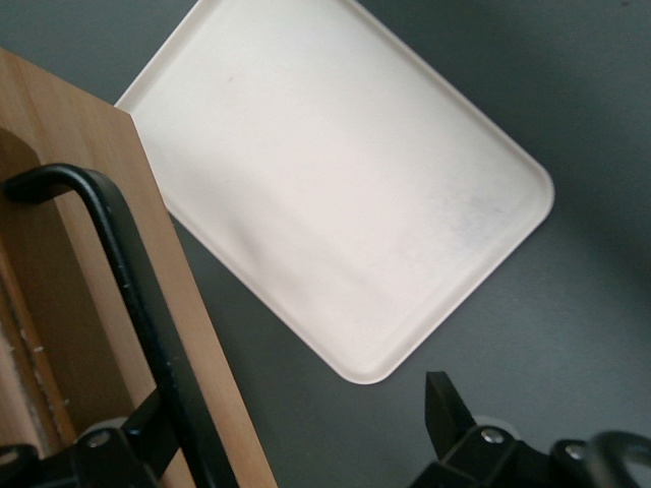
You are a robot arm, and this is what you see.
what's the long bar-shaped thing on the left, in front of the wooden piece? a black handle
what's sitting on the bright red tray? the tray is actually white, and there's nothing on it.
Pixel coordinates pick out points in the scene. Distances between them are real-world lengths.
What's the distance between point (408, 215) and point (175, 136)? No need to be exact. 10 inches
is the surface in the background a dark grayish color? yes, the surface is dark gray.
What's the distance to the handle located at (122, 263) from the camera position? No need to be exact. 4 inches
Between the handle located at (122, 263) and point (519, 340), what's the distance? No need to be exact. 14 inches
